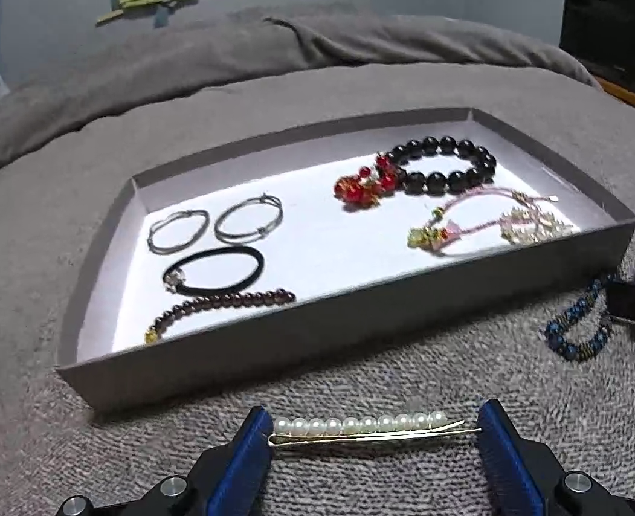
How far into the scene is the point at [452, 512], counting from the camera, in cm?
8.6 centimeters
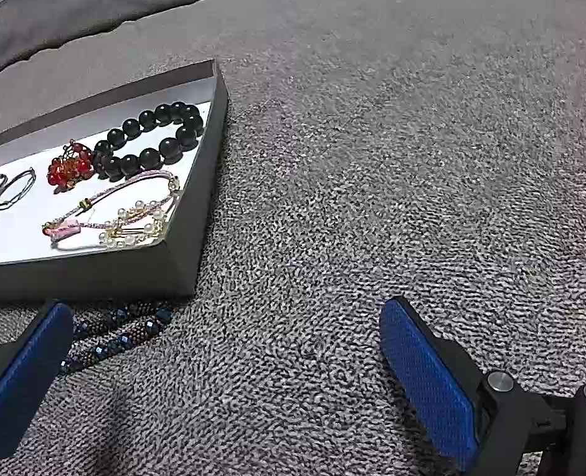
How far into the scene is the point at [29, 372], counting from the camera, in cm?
7.3 centimeters
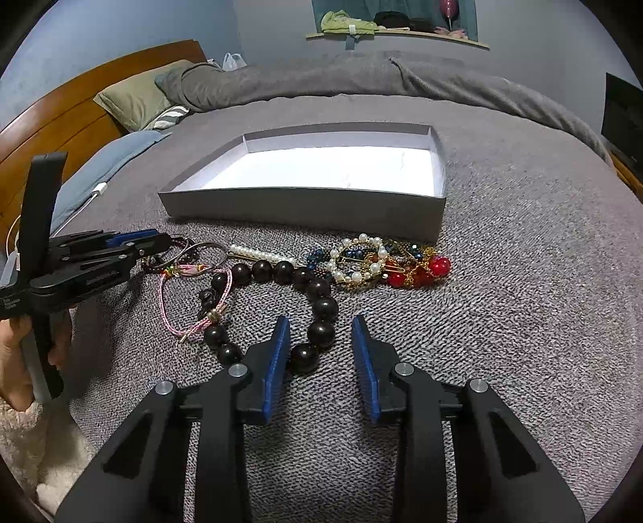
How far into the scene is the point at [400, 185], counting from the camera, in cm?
22.2 centimeters
